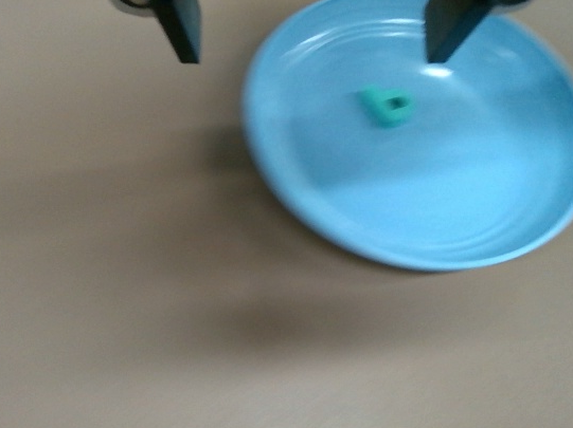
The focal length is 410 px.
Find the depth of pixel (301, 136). 24 centimetres
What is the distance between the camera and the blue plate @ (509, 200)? 23 centimetres
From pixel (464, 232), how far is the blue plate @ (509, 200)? 4 centimetres
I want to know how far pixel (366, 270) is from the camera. 22 centimetres
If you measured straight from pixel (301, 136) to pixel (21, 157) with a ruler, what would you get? 17 centimetres
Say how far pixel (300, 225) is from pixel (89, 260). 12 centimetres
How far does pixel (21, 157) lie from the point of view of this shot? 24 centimetres
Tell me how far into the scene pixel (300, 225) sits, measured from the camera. 23 centimetres
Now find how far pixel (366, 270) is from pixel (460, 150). 10 centimetres
